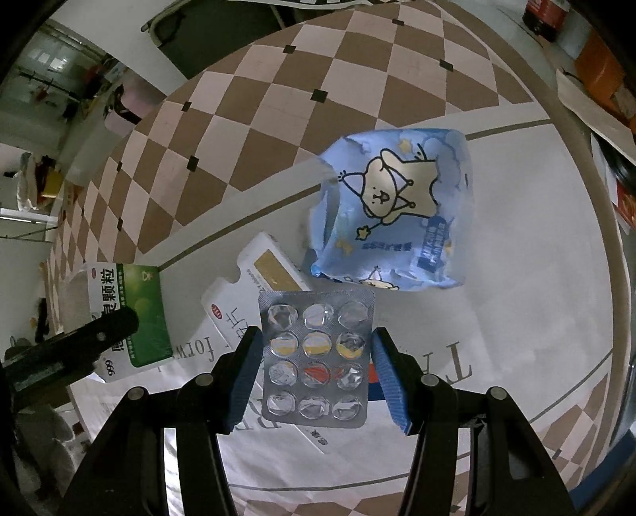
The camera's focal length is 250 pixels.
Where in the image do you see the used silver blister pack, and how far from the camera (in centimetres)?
315,353, 11.5cm
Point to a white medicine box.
238,301
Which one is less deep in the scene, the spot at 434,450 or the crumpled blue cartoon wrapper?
the spot at 434,450
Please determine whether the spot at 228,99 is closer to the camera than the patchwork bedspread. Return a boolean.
no patchwork bedspread in this image
